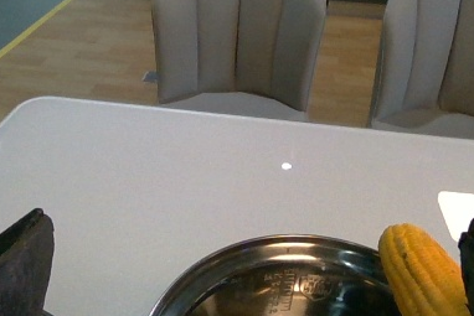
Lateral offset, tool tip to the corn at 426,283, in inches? Estimate: 4.7 inches to the right.
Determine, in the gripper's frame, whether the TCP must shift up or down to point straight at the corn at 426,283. It's down.
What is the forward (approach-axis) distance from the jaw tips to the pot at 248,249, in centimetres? It's 20.2 centimetres.
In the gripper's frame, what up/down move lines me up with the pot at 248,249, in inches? Shift 8.0 inches down.
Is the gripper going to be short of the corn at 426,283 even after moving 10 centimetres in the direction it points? yes
